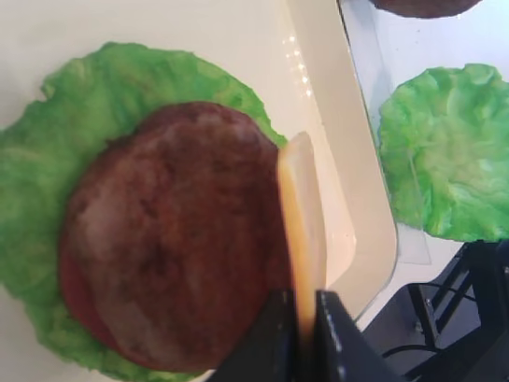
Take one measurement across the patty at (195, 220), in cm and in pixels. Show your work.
Physical size ≈ 8.7 cm
Endpoints: (92, 333), (269, 140)
Size in pixels = √((269 − 92)² + (333 − 140)²) = 262 px
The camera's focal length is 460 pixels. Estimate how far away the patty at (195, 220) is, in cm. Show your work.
Depth = focal length × physical size / size in pixels = 460 × 8.7 / 262 = 15.3 cm
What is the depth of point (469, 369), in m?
0.441
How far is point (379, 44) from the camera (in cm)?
29.9
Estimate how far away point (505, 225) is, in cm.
29.1
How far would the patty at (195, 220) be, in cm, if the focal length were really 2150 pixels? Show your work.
Depth = focal length × physical size / size in pixels = 2150 × 8.7 / 262 = 71.4 cm
